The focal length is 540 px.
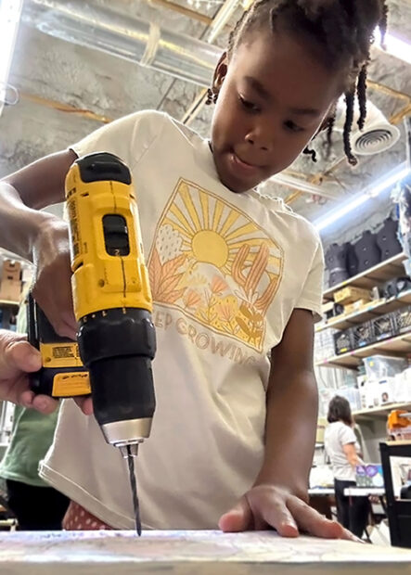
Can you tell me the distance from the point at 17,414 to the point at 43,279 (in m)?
1.16

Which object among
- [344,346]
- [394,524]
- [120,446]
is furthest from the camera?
[344,346]

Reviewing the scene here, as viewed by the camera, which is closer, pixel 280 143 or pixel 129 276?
pixel 129 276

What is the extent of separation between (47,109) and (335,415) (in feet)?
10.1

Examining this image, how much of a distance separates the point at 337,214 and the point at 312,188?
0.56 meters

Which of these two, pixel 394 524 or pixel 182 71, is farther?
pixel 182 71

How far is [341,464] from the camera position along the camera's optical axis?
3.92 meters

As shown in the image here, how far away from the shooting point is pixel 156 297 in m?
0.80

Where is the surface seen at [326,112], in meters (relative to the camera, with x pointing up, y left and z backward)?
(0.30, -0.21, -0.91)

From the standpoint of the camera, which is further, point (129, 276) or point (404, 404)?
point (404, 404)

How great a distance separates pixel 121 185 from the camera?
575 mm

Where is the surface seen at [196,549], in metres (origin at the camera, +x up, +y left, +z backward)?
(-0.17, 0.01, -0.35)

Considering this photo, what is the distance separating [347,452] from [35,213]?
12.2 ft

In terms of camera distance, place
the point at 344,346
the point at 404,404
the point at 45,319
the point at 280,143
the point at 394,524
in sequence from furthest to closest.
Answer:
the point at 344,346, the point at 404,404, the point at 394,524, the point at 280,143, the point at 45,319

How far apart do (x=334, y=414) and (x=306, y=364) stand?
337 centimetres

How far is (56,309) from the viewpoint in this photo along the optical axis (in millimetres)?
579

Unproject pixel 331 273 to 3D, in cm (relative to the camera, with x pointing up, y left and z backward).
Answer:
(13, -118, -503)

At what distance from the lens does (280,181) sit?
418 cm

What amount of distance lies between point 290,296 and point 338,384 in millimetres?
4739

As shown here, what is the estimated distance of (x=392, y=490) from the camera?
2422 mm

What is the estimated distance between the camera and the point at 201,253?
2.84 feet

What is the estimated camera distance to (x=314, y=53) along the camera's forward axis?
2.73ft

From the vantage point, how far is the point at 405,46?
2578mm
